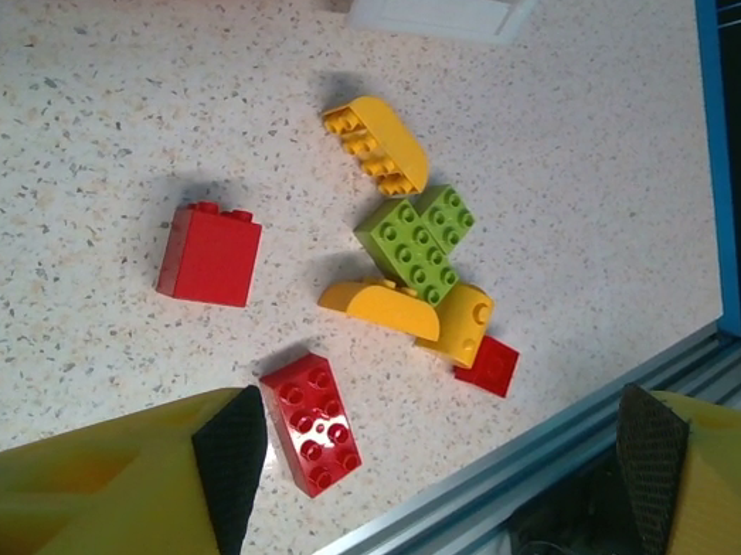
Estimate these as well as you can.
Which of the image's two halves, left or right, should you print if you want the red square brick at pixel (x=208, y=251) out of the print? right
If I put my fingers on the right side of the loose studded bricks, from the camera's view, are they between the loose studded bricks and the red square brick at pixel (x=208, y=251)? no
